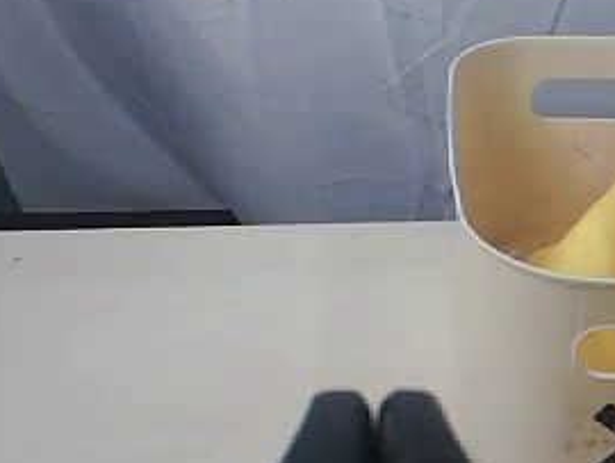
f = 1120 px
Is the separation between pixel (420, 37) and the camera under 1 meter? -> Yes
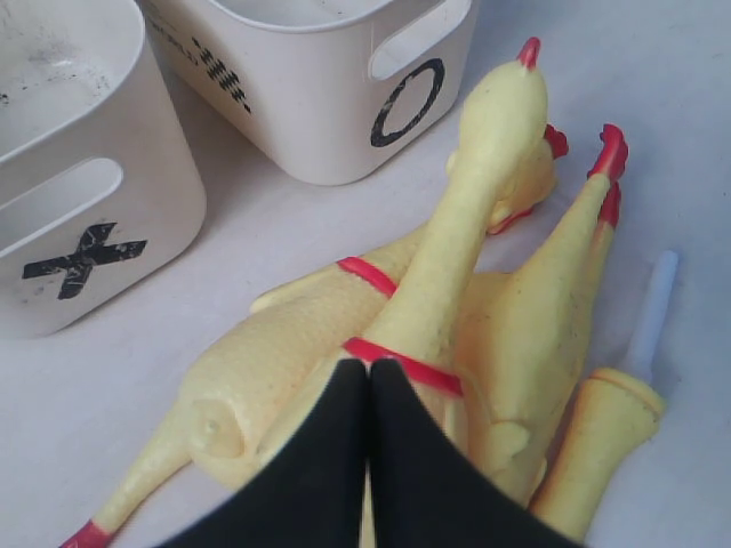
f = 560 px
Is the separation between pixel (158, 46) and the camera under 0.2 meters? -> No
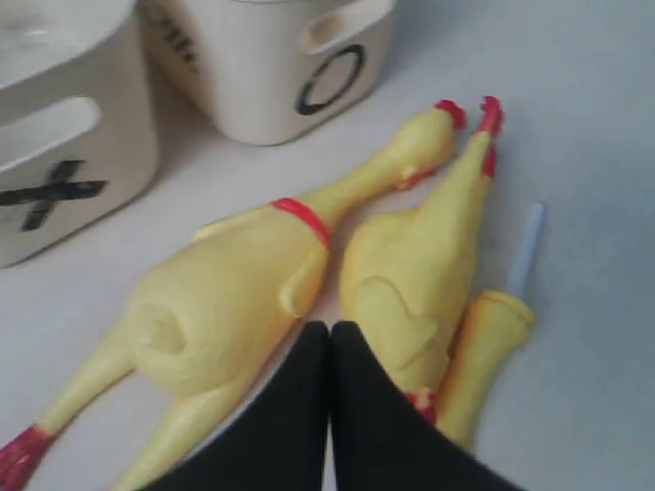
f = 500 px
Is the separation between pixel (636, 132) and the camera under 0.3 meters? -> No
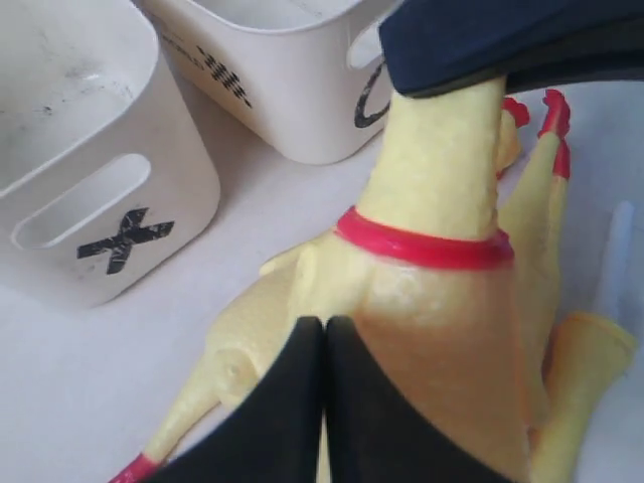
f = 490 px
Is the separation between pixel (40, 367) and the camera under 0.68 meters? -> Yes
